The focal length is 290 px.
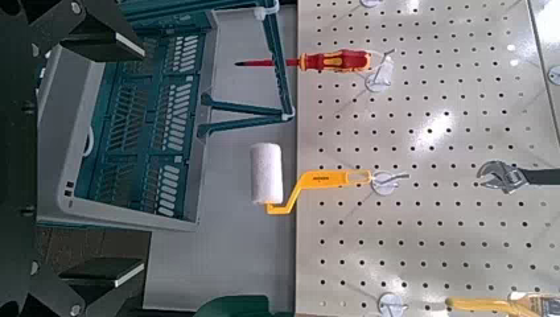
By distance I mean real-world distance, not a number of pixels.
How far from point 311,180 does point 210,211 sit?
0.21m

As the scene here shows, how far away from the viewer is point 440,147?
448 mm

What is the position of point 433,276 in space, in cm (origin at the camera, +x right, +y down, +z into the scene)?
(21.8, 16.7, 40.5)

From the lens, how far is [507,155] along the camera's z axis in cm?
43.2

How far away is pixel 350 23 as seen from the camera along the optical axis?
0.52m

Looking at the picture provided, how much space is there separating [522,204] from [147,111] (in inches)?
21.69

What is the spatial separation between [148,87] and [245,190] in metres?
0.22

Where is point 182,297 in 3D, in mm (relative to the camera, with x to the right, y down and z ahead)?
(-162, 227, 468)

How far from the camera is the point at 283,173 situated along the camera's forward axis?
1.640 ft

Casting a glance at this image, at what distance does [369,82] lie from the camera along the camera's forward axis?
1.603ft

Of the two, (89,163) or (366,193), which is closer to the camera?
(89,163)

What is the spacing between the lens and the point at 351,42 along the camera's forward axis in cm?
51.6

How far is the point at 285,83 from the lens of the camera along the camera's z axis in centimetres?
29.3

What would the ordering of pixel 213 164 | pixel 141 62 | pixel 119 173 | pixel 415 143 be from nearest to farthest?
pixel 119 173
pixel 141 62
pixel 415 143
pixel 213 164

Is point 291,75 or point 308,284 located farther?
point 291,75

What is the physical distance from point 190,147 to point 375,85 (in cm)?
32.1

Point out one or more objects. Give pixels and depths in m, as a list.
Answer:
- crate (132, 119): 0.387 m

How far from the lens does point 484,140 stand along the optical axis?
0.44 metres
